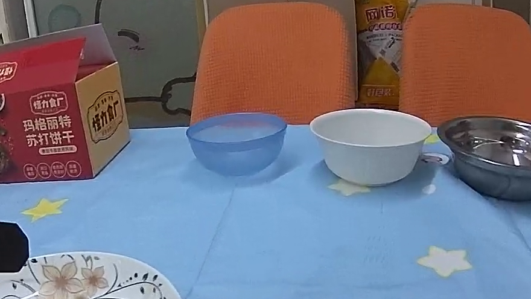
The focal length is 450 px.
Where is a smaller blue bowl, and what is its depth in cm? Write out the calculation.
Position in the image: (235, 145)
Edge pixels: (190, 144), (282, 144)
Size in the image = 282 - 190 = 92 px
Actual size ≈ 8.6 cm
Depth = focal length * actual size / size in the image = 450 * 8.6 / 92 = 42.1 cm
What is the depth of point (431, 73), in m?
0.870
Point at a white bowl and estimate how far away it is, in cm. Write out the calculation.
Position in the image: (375, 153)
Edge pixels: (321, 147), (422, 147)
Size in the image = 422 - 321 = 101 px
Actual size ≈ 8.8 cm
Depth = focal length * actual size / size in the image = 450 * 8.8 / 101 = 39.2 cm
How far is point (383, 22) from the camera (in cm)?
117.7
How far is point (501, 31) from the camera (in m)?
0.823
